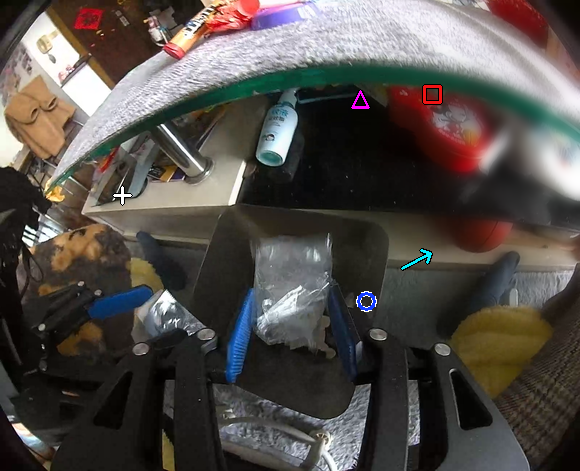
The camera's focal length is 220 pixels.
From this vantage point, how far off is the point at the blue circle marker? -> 18.1 cm
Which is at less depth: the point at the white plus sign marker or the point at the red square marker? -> the point at the red square marker
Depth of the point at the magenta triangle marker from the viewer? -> 29.7 cm
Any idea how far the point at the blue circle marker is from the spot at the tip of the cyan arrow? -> 23.1 cm
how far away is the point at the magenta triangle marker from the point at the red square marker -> 12.1 cm
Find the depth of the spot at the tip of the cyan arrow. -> 32.8 cm
